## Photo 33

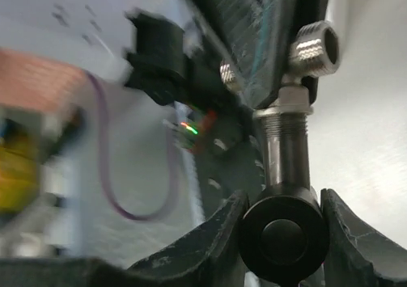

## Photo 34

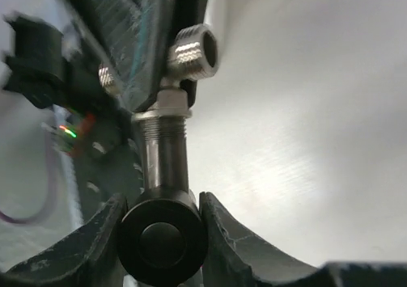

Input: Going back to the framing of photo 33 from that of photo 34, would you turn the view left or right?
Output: left
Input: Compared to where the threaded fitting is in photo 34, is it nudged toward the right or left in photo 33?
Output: right
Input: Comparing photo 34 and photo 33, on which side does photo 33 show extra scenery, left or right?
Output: left
